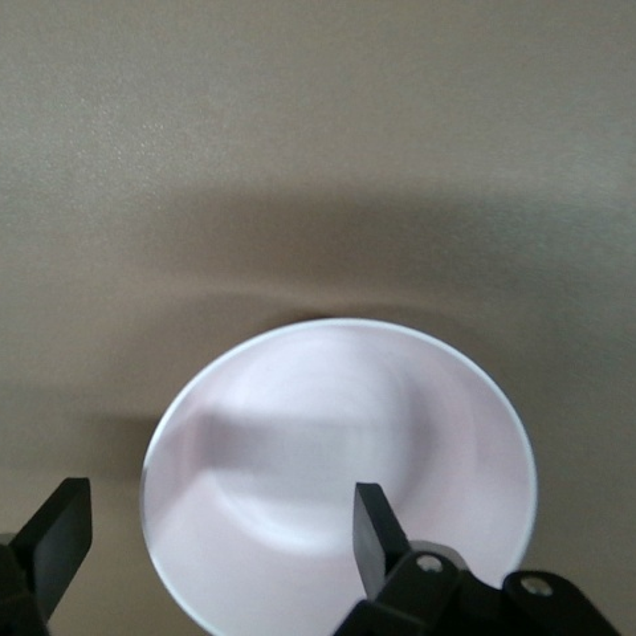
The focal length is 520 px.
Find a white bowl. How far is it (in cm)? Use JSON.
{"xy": [317, 407], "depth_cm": 18.4}
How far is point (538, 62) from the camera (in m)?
0.161
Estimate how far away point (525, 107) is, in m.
0.164
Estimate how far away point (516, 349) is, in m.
0.181
